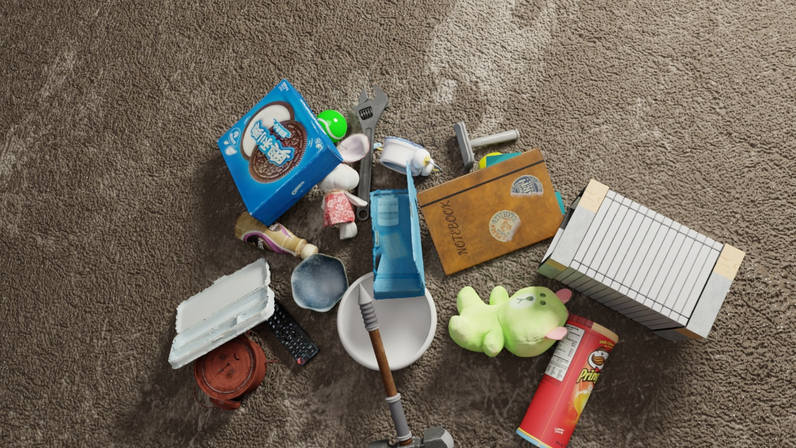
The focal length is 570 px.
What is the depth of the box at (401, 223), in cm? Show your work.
Endpoints: (406, 164), (414, 297)
Actual size ≈ 23.1 cm
Size in the image = √((414 - 406)² + (297 - 164)²) = 133 px
Depth = focal length × actual size / size in the image = 570 × 23.1 / 133 = 99.0 cm
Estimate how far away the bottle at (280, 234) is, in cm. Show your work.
Endpoints: (235, 223), (317, 253)
Actual size ≈ 16.8 cm
Size in the image = √((317 - 235)² + (253 - 223)²) = 87 px
Depth = focal length × actual size / size in the image = 570 × 16.8 / 87 = 110.1 cm
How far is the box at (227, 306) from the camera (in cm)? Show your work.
Endpoints: (169, 351), (274, 293)
Actual size ≈ 22.0 cm
Size in the image = √((274 - 169)² + (351 - 293)²) = 120 px
Depth = focal length × actual size / size in the image = 570 × 22.0 / 120 = 104.5 cm
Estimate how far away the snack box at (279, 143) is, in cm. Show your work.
Endpoints: (236, 187), (316, 117)
Actual size ≈ 20.5 cm
Size in the image = √((316 - 236)² + (187 - 117)²) = 106 px
Depth = focal length × actual size / size in the image = 570 × 20.5 / 106 = 110.2 cm
